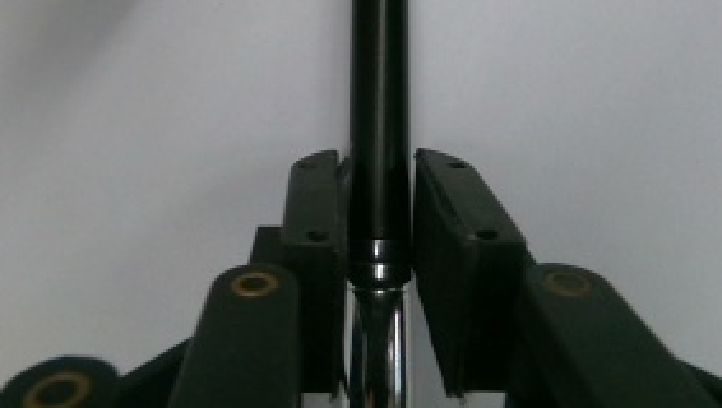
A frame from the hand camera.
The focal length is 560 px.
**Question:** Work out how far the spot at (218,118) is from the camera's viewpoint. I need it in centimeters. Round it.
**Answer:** About 11 centimeters from the camera.

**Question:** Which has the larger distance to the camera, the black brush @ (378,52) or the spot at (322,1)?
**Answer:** The spot at (322,1) is the more distant one.

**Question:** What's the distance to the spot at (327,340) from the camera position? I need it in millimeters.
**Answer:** The spot at (327,340) sits about 73 millimeters away.

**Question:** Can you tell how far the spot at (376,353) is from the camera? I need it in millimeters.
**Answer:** The camera is 88 millimeters from the spot at (376,353).

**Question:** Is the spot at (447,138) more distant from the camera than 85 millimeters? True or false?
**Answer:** True.

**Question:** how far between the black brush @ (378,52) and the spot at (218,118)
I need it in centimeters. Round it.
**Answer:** About 4 centimeters, straight-line.

